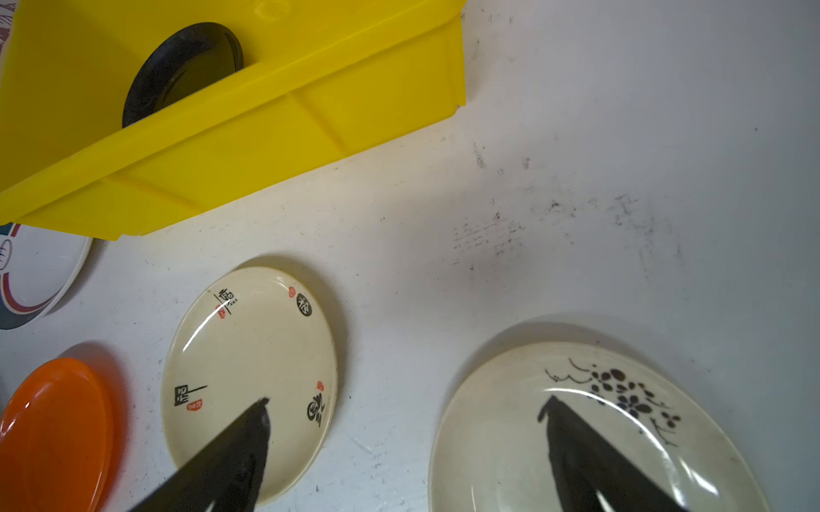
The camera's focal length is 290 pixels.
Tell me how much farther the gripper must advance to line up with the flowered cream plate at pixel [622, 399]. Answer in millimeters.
43
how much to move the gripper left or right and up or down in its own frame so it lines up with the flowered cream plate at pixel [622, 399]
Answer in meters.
right 0.117; down 0.050
